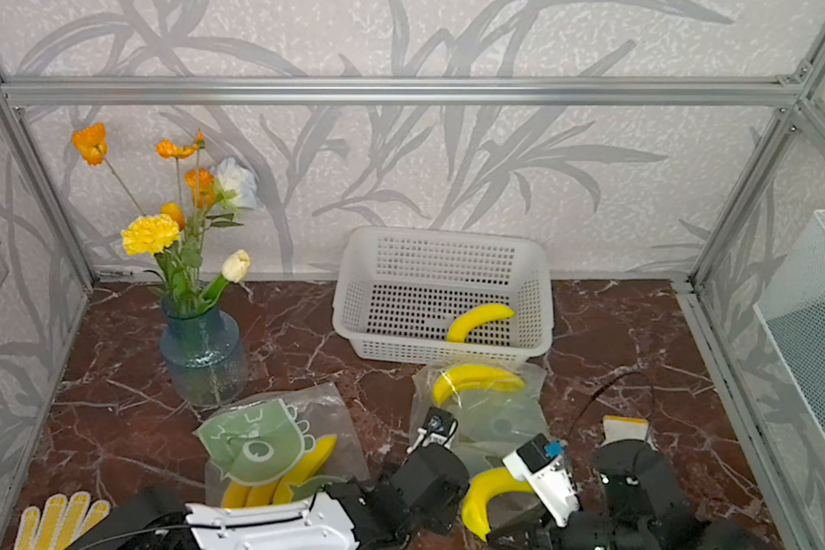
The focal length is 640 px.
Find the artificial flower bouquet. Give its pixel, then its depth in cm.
(187, 289), 95.5 cm
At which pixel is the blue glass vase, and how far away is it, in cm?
(204, 354), 96.6 cm
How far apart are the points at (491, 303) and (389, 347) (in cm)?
25.8
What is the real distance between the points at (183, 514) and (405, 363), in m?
0.652
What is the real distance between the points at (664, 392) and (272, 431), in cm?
64.7
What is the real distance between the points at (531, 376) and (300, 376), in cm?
38.2
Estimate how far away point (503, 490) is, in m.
0.814
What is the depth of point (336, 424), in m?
1.014
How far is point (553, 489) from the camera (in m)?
0.680
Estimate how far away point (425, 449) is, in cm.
67.3
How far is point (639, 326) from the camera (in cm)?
116.5
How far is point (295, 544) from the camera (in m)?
0.550
